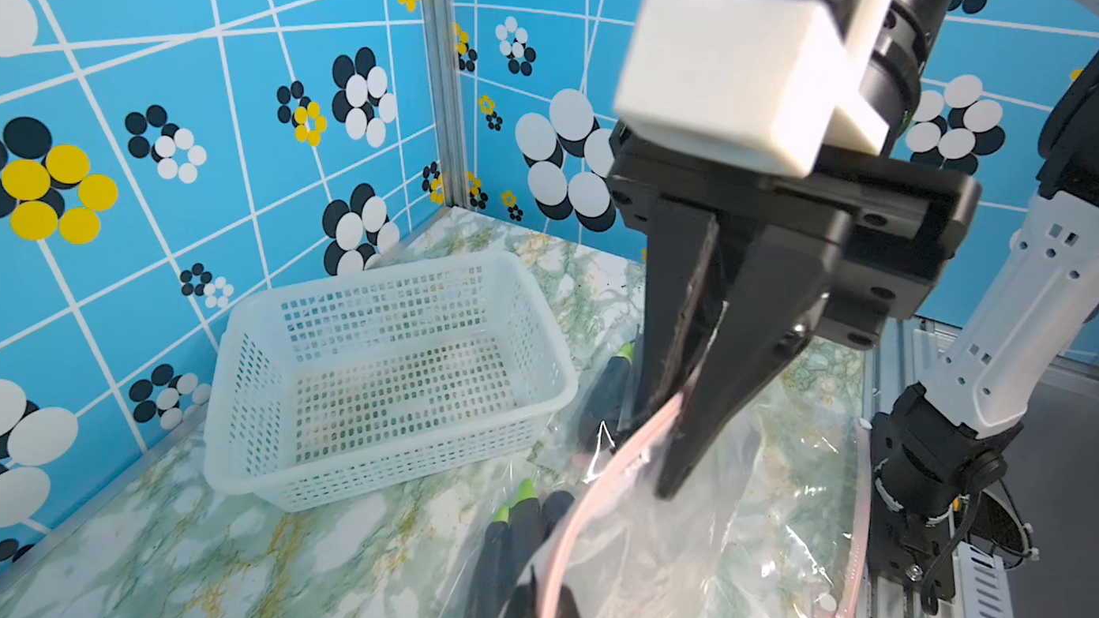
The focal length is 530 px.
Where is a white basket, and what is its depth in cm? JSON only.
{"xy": [392, 372], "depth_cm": 69.0}
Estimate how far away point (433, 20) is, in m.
0.866
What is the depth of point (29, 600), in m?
0.483
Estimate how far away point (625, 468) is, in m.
0.138
